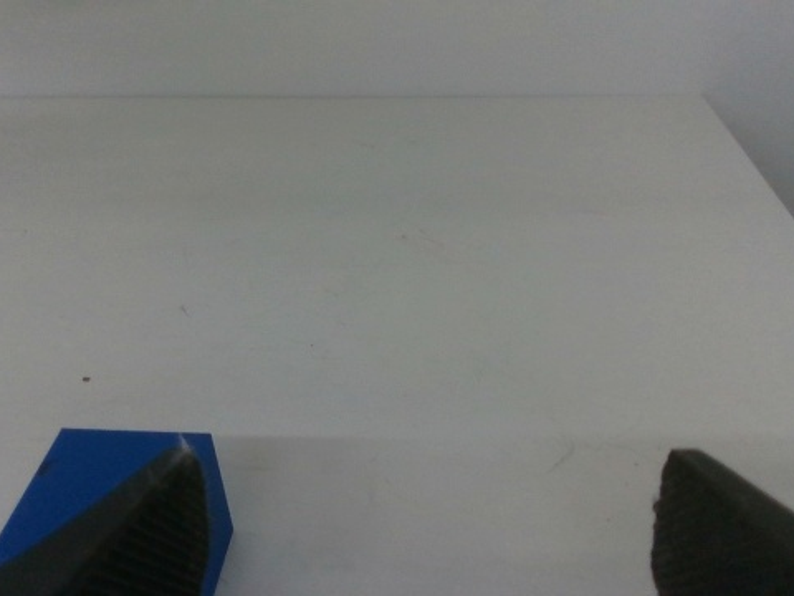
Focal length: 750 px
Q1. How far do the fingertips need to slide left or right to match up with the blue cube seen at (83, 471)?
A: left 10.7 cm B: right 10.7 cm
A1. A

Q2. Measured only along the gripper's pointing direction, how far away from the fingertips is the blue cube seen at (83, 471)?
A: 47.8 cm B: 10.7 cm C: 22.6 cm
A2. B

